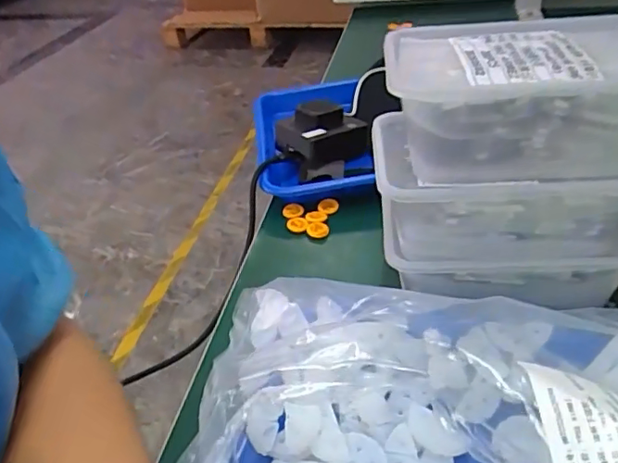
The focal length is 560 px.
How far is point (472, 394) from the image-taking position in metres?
0.330

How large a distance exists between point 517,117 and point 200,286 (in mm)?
1258

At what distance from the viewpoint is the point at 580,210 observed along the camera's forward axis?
0.330 metres

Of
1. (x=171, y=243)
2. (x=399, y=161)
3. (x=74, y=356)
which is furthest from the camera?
(x=171, y=243)

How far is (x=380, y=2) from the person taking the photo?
103.9 centimetres

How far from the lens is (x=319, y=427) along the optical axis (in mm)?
306

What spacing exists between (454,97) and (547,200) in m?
0.089

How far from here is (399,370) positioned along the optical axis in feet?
1.121

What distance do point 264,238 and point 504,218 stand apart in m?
0.235

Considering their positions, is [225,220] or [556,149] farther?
[225,220]

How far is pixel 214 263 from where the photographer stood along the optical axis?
1.515 meters

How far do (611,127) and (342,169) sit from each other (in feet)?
0.924

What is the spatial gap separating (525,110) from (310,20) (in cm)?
247.1

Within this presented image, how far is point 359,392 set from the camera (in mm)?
334

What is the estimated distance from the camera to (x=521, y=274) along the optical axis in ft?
1.202

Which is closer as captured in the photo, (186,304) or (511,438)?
(511,438)

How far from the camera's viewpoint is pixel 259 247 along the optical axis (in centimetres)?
50.9

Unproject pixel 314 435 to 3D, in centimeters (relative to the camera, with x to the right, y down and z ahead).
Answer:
(0.3, 11.1, 30.2)

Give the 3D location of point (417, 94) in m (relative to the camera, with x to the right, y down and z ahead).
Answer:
(0.058, -0.073, 0.295)

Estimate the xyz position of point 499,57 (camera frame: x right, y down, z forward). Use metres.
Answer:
(0.111, -0.101, 0.324)

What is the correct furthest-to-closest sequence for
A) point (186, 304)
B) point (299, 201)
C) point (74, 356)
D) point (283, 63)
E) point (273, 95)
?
point (283, 63)
point (186, 304)
point (273, 95)
point (299, 201)
point (74, 356)

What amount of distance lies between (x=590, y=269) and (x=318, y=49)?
2454 mm
